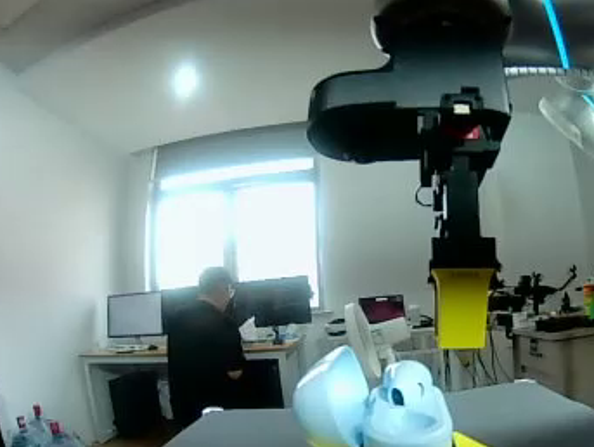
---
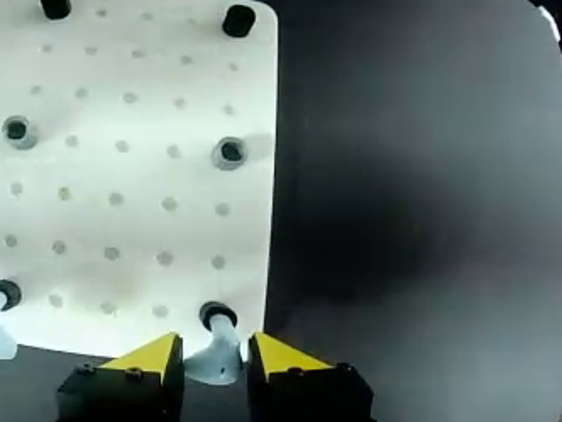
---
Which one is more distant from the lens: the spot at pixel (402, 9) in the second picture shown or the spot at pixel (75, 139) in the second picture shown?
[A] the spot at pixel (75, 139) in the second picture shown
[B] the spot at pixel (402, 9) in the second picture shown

B

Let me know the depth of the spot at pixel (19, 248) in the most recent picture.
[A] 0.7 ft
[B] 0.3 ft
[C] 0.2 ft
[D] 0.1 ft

B

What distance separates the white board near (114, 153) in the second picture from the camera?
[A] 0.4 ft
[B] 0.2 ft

A

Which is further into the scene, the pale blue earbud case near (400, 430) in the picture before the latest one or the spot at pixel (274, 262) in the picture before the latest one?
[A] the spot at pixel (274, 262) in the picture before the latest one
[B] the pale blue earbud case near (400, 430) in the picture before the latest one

A

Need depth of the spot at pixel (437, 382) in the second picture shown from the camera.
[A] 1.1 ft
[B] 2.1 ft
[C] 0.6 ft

C

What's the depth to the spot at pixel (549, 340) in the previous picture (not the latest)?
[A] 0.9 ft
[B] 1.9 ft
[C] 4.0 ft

C

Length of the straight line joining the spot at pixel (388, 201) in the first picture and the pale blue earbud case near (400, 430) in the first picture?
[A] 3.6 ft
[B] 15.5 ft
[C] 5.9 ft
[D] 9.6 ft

D

